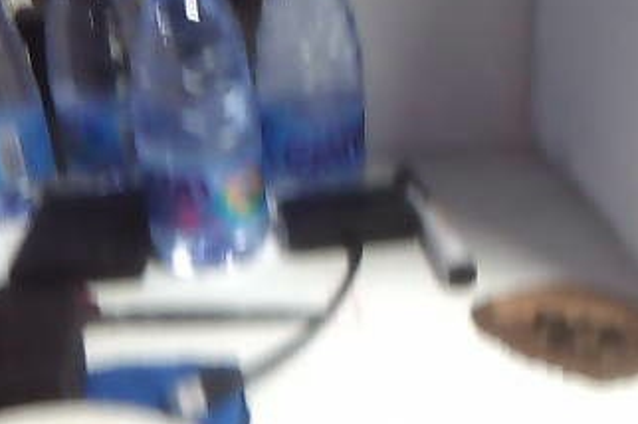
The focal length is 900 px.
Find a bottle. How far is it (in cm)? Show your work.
Location: (197, 139)
Edges: (132, 106), (252, 89)
Apparent size = √((252 − 132)² + (106 − 89)²) = 121 px
Real size ≈ 6.5 cm
Depth = focal length × real size ÷ apparent size = 900 × 6.5 ÷ 121 = 48.3 cm
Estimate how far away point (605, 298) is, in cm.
46.8
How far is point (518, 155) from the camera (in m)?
0.65
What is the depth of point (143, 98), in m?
0.48
